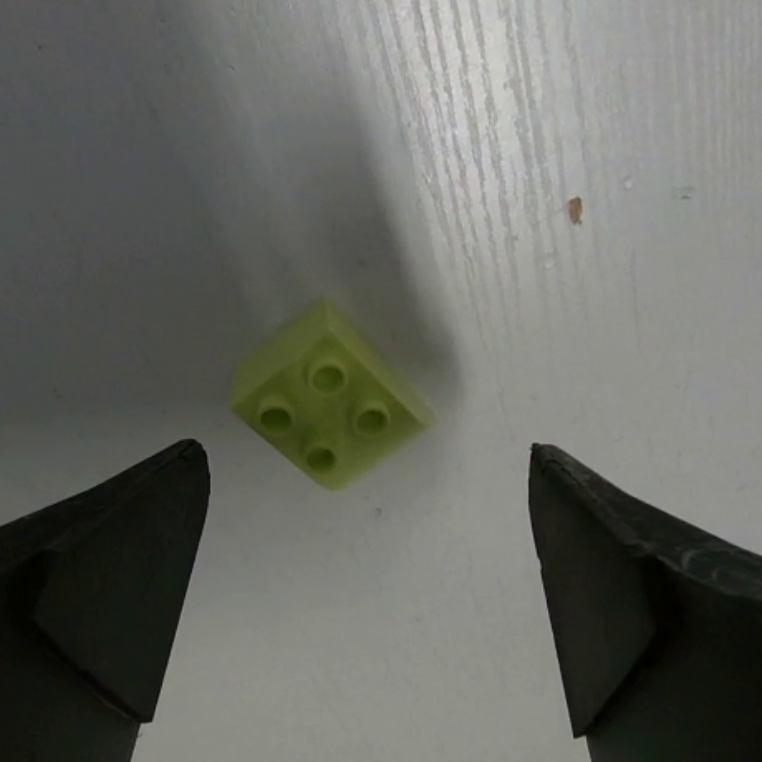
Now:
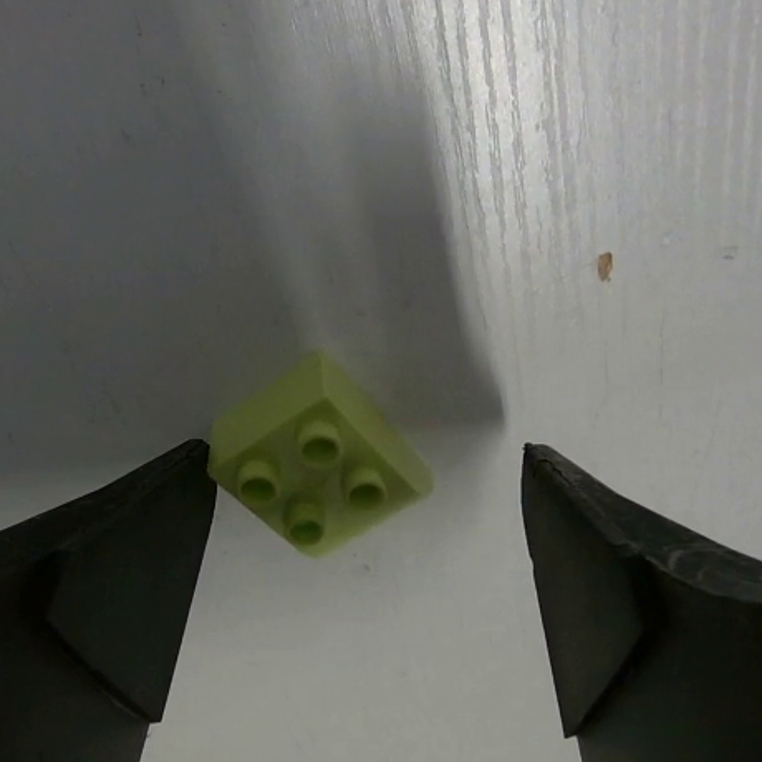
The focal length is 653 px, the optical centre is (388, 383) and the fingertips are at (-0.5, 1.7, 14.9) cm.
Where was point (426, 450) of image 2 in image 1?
[424, 390]
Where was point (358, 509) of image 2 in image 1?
[367, 434]
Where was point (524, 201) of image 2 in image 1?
[499, 153]
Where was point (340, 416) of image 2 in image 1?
[344, 349]
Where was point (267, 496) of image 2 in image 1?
[284, 425]
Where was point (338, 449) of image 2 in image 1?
[344, 378]
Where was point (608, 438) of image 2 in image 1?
[593, 375]
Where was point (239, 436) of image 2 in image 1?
[256, 374]
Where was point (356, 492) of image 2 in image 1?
[364, 418]
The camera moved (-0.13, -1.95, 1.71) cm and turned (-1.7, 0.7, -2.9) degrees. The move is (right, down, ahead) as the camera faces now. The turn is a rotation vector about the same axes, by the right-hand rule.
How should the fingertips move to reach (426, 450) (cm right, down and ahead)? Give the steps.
In image 1: (424, 390)
Lens distortion: small
With the camera's turn undone = (424, 390) rotated by (1.7, -0.7, 2.9) degrees = (416, 372)
Shift in y = 372 − 450 = -78 px
Pixels from centre = 372 − 383 = -11 px
Depth = (focal length × move down − pixels from centre × move ahead) ÷ shift = (653 × (-1.95) − (-11) × 1.71) ÷ (-78) = (-1273.35 − (-18.81)) ÷ (-78) = -1254.54 ÷ (-78) = 16.1 cm
Right of the camera = (x − centre x) × depth ÷ focal length = (426 − 388) × 16.1 ÷ 653 = 0.9 cm
Down from the camera = (y − centre y) × depth ÷ focal length = (450 − 383) × 16.1 ÷ 653 = 1.7 cm
From the fingertips = (right, down, depth) − fingertips = (0.9, 1.7, 16.1) − (-0.5, 1.7, 14.9) = (1.4, 0.0, 1.2) cm
Would the fingertips close on that exact spot? maybe
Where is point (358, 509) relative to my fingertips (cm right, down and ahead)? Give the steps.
In image 1: (367, 434)
Lens distortion: small
With the camera's turn undone = (367, 434) rotated by (1.7, -0.7, 2.9) degrees = (357, 413)
Shift in y = 413 − 509 = -96 px
Pixels from centre = 413 − 383 = 30 px
Depth = (focal length × move down − pixels from centre × move ahead) ÷ shift = (653 × (-1.95) − 30 × 1.71) ÷ (-96) = (-1273.35 − 51.3) ÷ (-96) = -1324.65 ÷ (-96) = 13.8 cm
Right of the camera = (x − centre x) × depth ÷ focal length = (358 − 388) × 13.8 ÷ 653 = -0.6 cm
Down from the camera = (y − centre y) × depth ÷ focal length = (509 − 383) × 13.8 ÷ 653 = 2.7 cm
From the fingertips = (right, down, depth) − fingertips = (-0.6, 2.7, 13.8) − (-0.5, 1.7, 14.9) = (-0.1, 1.0, -1.1) cm
Would the fingertips close on that exact spot? yes
